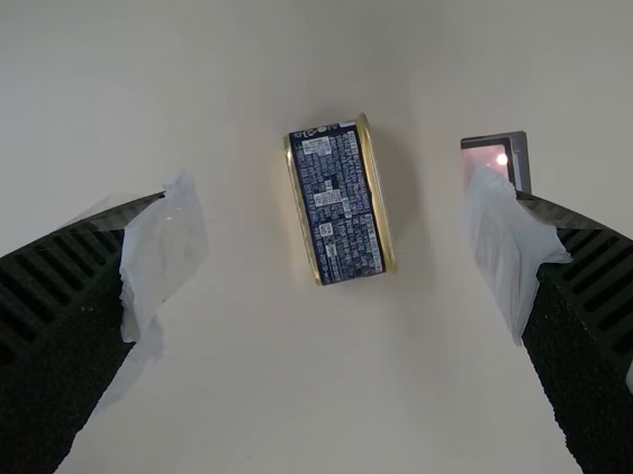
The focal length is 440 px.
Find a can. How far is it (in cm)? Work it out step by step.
Location: (331, 158)
Edge pixels: (323, 126), (355, 277)
Apparent size = √((355 − 323)² + (277 − 126)²) = 154 px
Real size ≈ 9.0 cm
Depth = focal length × real size / apparent size = 440 × 9.0 / 154 = 25.7 cm
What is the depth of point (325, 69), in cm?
29.5
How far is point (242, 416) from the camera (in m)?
0.304
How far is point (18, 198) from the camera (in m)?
0.272
